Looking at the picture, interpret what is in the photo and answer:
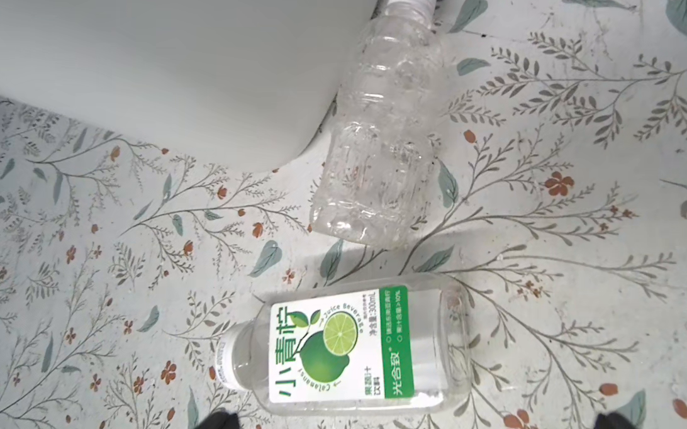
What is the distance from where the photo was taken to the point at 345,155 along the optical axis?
0.785 ft

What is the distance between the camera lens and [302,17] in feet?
0.875

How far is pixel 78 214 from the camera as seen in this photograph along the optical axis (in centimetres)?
50.0

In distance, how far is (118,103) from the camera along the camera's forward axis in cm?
22.9

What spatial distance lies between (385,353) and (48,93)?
194 mm

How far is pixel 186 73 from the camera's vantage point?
236 mm

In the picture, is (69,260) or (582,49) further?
(69,260)

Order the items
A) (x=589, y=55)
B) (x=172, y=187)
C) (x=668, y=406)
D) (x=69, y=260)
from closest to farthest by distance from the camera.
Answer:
(x=668, y=406), (x=589, y=55), (x=172, y=187), (x=69, y=260)

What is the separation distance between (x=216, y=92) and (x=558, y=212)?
20.3 cm

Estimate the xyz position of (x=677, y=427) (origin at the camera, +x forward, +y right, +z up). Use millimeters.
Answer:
(175, 154, -92)

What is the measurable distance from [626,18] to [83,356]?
508 mm

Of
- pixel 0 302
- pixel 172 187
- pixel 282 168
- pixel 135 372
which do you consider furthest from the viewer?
pixel 0 302

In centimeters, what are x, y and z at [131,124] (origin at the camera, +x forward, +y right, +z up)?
(24.7, -10.9, 4.6)

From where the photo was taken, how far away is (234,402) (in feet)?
1.078

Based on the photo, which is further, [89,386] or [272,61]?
[89,386]

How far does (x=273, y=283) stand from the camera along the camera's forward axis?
0.332 metres

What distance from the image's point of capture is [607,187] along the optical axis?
0.688ft

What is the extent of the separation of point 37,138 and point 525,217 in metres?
0.600

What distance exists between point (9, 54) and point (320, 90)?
162mm

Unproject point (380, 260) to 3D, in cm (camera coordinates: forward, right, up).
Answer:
(28.4, 2.6, -2.8)

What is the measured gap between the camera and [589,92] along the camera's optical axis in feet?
0.735

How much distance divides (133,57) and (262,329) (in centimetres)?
15.2

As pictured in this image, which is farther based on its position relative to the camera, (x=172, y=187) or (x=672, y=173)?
(x=172, y=187)
